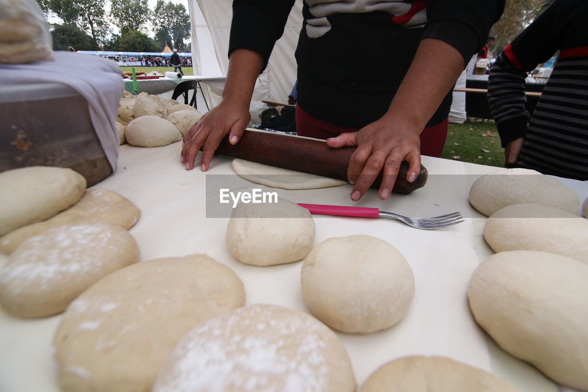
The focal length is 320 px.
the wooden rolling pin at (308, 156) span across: 0.056 m
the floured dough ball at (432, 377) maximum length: 0.116 m
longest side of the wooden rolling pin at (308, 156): 0.338 m
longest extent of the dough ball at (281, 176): 0.187 m
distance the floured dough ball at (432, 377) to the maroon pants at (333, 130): 0.493 m
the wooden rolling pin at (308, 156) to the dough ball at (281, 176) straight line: 0.058 m
